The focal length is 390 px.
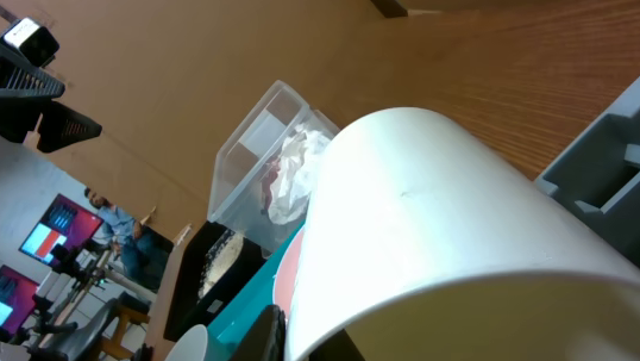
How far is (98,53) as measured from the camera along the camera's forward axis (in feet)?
2.946

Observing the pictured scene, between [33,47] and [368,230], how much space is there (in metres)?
0.524

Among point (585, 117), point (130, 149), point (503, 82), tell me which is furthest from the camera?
point (130, 149)

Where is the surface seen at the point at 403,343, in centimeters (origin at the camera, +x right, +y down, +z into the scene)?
(2.6, 5.0, 12.0)

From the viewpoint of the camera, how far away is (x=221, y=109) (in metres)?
1.008

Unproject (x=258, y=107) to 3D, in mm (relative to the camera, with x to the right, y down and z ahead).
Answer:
(-118, -138, 734)

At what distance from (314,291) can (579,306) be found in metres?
0.070

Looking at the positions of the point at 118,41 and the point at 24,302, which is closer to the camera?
the point at 118,41

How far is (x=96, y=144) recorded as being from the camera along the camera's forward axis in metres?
0.967

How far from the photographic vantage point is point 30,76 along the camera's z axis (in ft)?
1.236

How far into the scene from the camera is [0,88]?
0.358 meters

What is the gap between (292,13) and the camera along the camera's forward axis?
96.6 cm

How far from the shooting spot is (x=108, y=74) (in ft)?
3.016

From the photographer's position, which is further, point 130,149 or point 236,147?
point 130,149

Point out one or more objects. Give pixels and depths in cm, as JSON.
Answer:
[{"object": "cup", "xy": [440, 221], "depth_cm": 7.1}]

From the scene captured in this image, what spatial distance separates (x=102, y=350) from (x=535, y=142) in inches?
102.08

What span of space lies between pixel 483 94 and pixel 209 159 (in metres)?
0.813

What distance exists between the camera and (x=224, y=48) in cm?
95.9
